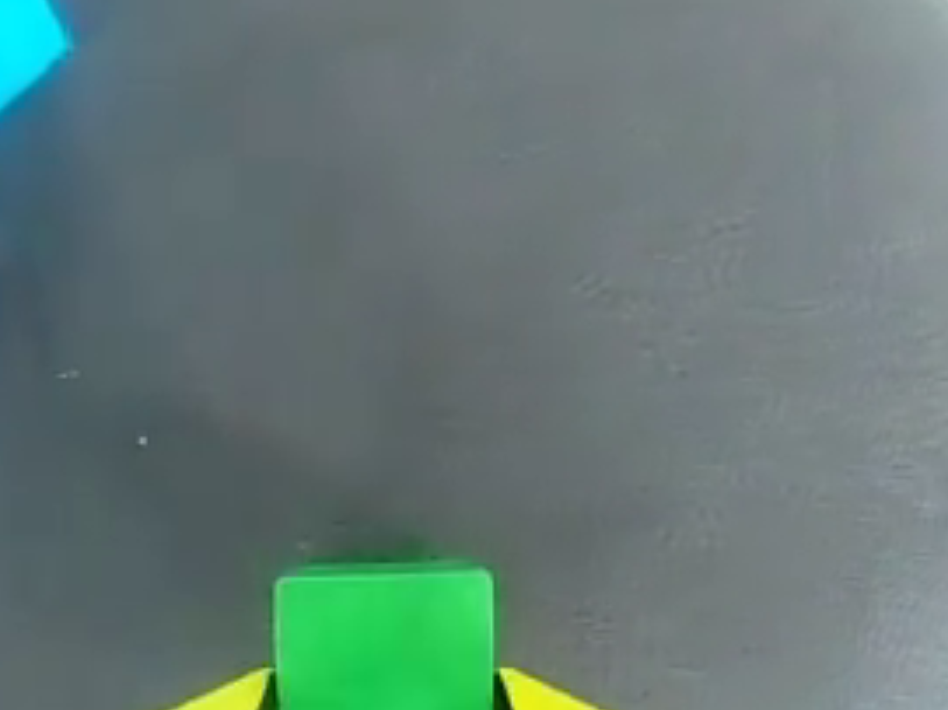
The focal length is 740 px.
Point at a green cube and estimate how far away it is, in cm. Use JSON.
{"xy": [383, 669], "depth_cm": 9.3}
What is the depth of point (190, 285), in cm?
13.2
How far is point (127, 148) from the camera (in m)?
0.134
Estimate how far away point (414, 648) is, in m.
0.093
